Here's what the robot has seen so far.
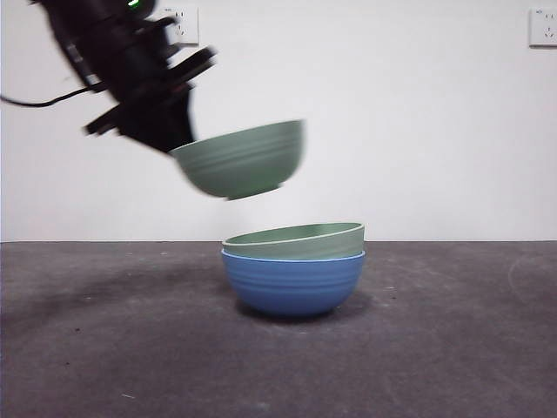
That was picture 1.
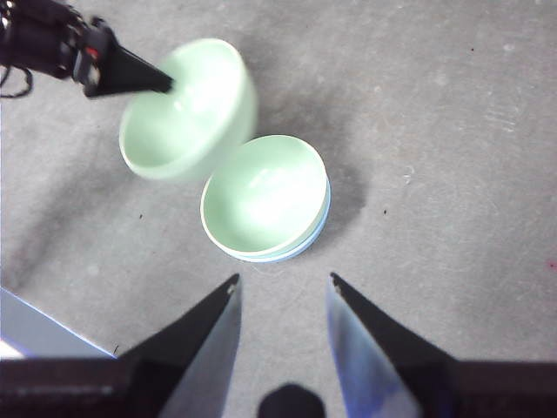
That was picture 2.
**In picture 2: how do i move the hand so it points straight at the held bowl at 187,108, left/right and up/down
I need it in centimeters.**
Slide 11.5cm to the left and 1.3cm up.

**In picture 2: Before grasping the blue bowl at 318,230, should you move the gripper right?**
Yep

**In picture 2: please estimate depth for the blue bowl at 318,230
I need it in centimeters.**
38.0cm or so.

